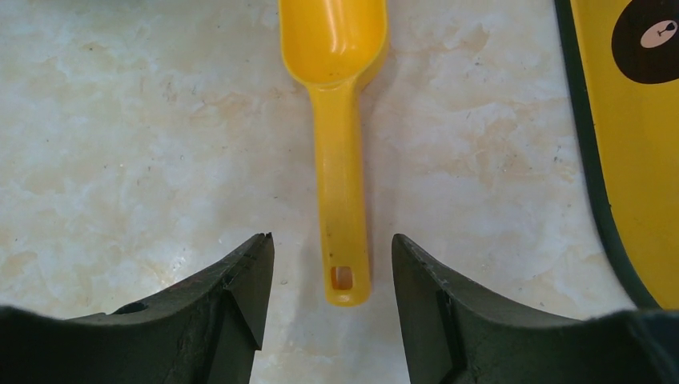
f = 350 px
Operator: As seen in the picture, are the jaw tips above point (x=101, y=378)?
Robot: Yes.
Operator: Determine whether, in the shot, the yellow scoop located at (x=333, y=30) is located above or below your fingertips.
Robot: Above.
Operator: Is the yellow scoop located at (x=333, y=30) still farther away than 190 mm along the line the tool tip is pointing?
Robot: No.
